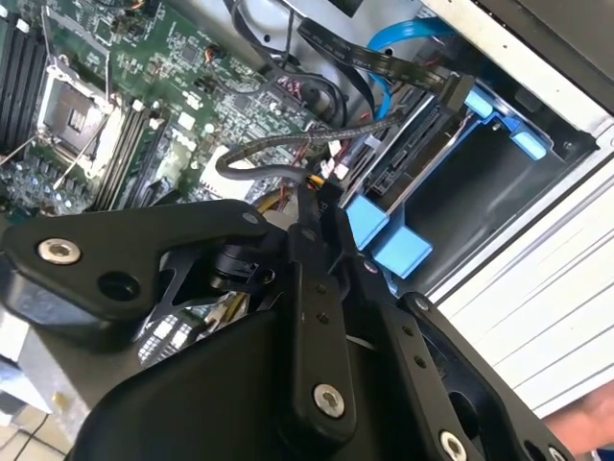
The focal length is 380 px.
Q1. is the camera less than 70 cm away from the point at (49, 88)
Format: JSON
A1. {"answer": true}

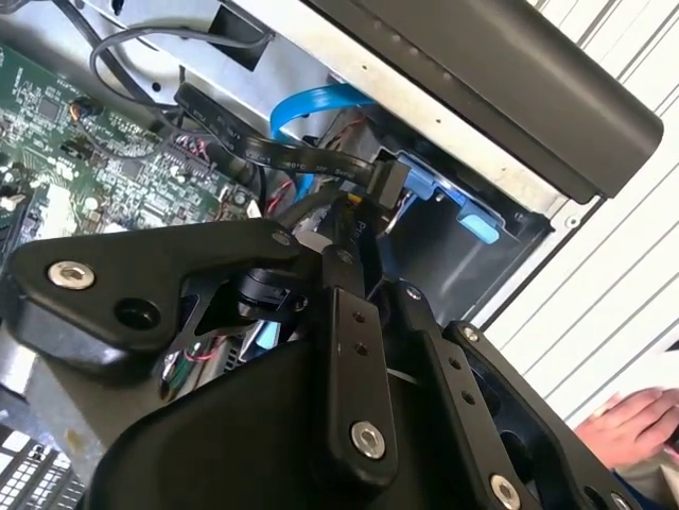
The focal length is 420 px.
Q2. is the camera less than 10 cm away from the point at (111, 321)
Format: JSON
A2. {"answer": true}

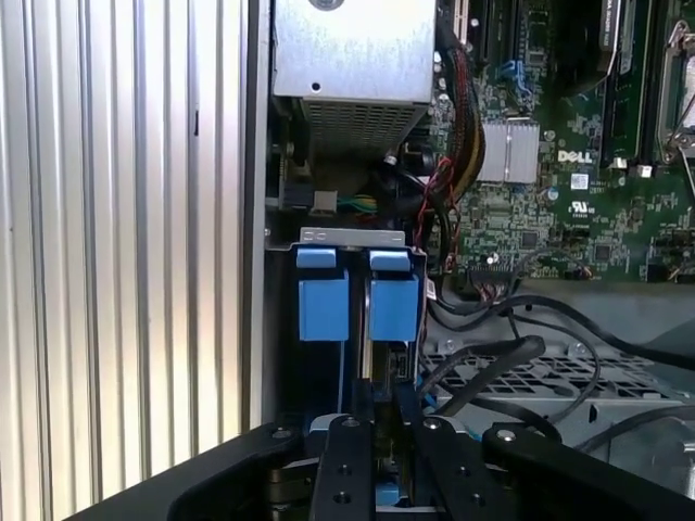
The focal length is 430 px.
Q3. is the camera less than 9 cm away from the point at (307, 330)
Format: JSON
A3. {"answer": false}

